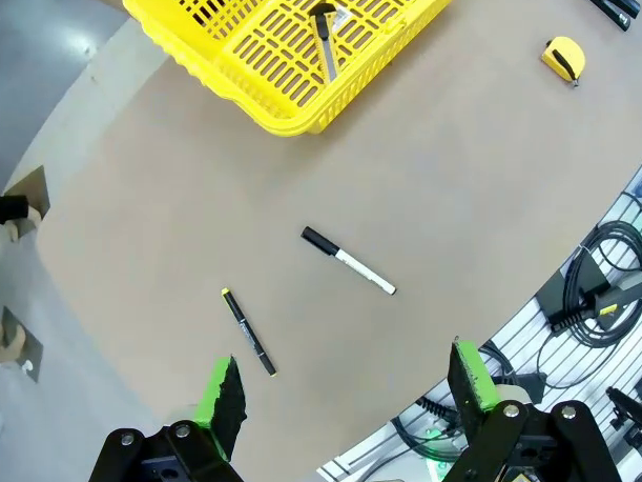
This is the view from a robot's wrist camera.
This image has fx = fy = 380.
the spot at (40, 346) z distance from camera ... 61.3 in
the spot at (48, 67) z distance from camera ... 60.0 in
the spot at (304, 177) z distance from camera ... 18.7 in
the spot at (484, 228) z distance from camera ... 17.8 in
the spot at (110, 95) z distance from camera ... 57.9 in
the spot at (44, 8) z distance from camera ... 60.0 in
